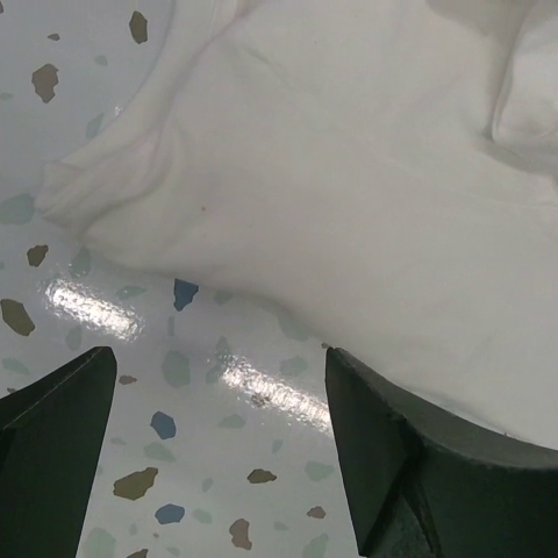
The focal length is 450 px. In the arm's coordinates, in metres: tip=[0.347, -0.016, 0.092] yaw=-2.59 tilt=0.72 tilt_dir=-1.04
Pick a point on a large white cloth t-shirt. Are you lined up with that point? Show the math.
Large white cloth t-shirt: at (320, 173)
Going straight down, the gripper lands at: (220, 312)
Error right in the picture ≈ 0.048 m
Error up in the picture ≈ 0.069 m
Picture right, in the arm's axes = (cos(yaw), sin(yaw)) = (cos(-2.59), sin(-2.59)) = (-0.852, -0.524)
Picture up, in the arm's axes = (-sin(yaw), cos(yaw)) = (0.524, -0.852)
Move = error right × picture right + error up × picture up = 0.048 × (-0.852, -0.524) + 0.069 × (0.524, -0.852) = (-0.005, -0.084) m
New position = tip + move = (0.347, -0.016) + (-0.005, -0.084) = (0.342, -0.100) m
Distance to move = √((-0.005)² + (-0.084)²) = 0.084 m
Lined up (within 0.02 m)? 0.084 ≥ 0.02, so no
